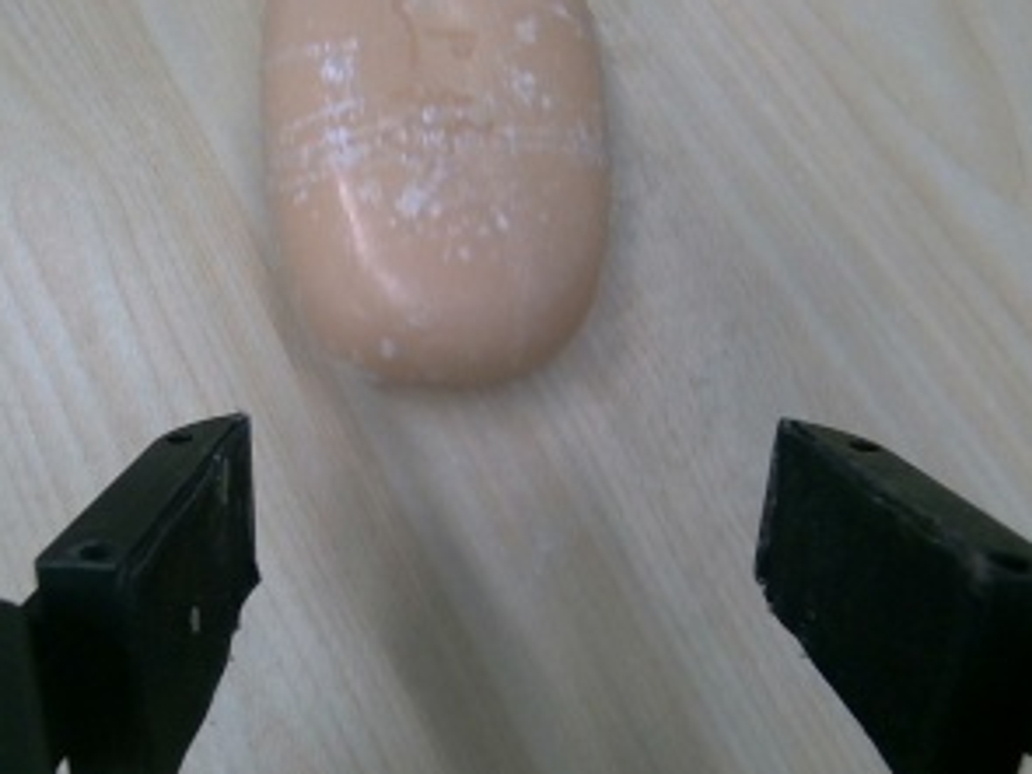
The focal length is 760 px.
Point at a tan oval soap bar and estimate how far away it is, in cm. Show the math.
Location: (432, 82)
Opposite edges: (271, 185), (606, 185)
Span in the image = 606 - 271 = 335 px
Physical span ≈ 5.4 cm
Distance = focal length × physical span / span in the image = 760 × 5.4 / 335 = 12.3 cm
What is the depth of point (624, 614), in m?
0.137
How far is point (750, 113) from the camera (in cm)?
14.7
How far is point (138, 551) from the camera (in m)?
0.066
